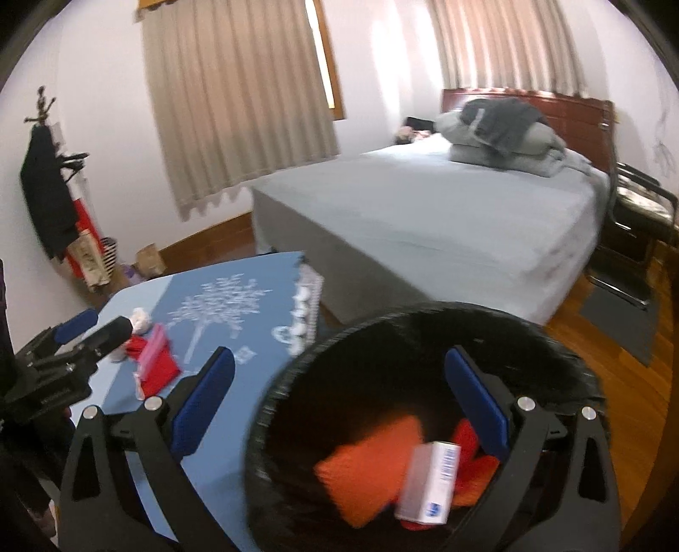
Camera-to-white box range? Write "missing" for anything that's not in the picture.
20 centimeters
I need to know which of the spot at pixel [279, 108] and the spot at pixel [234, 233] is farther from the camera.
the spot at pixel [234, 233]
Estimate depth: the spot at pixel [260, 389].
26 centimeters
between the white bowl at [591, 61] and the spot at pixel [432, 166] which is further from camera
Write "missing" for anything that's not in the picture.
missing
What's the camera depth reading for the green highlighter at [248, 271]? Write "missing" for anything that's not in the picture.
missing
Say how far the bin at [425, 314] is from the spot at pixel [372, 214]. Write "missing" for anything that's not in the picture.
50 centimeters
